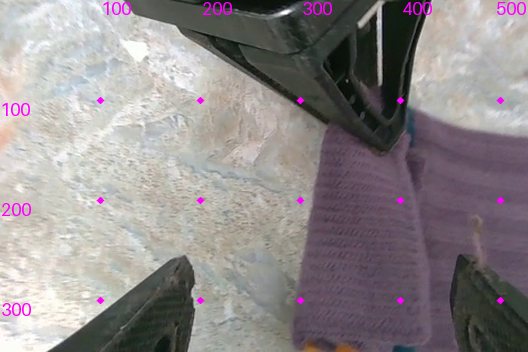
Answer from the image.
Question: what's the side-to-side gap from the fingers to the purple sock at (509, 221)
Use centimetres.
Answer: right 7.7 cm

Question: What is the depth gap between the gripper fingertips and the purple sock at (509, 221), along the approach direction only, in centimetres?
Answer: 7.2 cm

